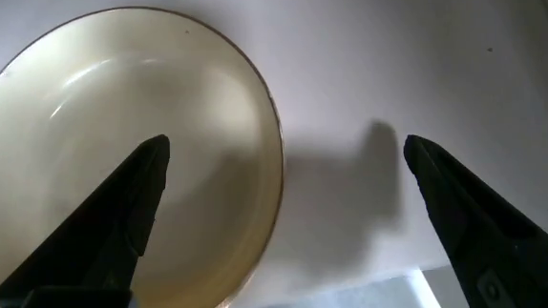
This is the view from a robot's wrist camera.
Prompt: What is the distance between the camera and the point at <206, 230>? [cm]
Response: 15.1 cm

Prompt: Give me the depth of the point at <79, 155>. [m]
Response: 0.160 m

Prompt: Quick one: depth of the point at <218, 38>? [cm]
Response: 14.8 cm

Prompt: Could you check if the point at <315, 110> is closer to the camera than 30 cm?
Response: yes

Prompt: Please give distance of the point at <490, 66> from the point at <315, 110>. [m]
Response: 0.078 m

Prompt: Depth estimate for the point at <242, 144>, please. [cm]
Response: 15.8 cm

